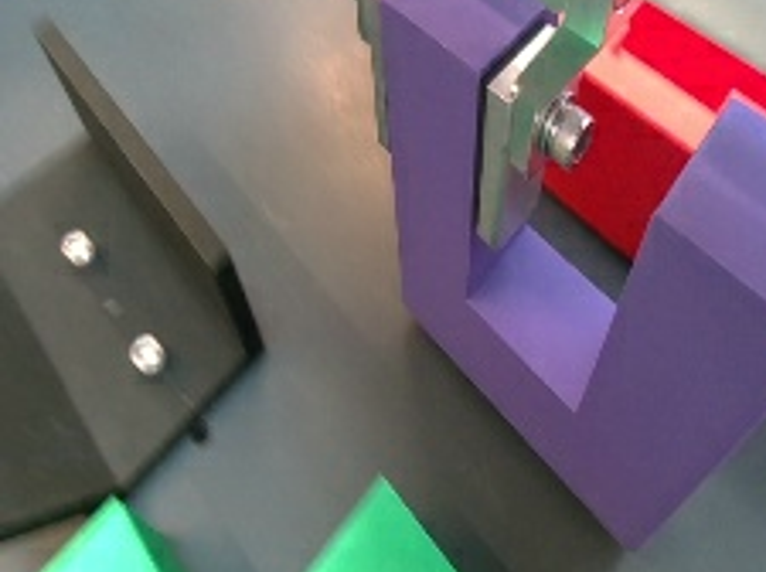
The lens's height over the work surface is 178 millimetres.
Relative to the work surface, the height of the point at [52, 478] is 21 millimetres.
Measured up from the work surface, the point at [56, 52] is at 48 millimetres.
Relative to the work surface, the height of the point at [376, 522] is 30 millimetres.
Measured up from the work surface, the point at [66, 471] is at 17 millimetres.
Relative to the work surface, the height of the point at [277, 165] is 0 millimetres.
